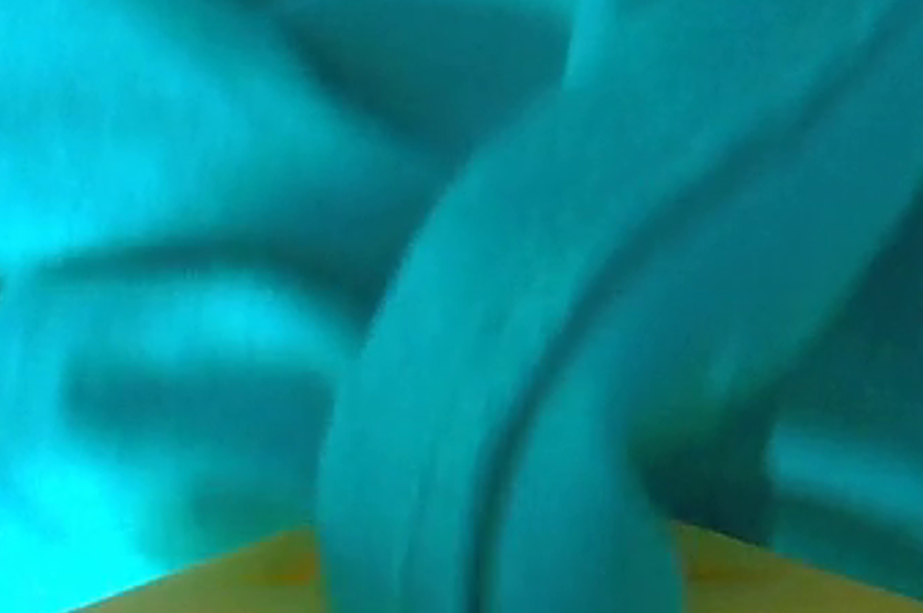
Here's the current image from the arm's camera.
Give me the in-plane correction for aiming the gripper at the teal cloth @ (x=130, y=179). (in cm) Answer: left by 4.3 and up by 1.5
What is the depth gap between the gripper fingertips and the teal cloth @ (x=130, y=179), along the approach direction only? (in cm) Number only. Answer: 4.5
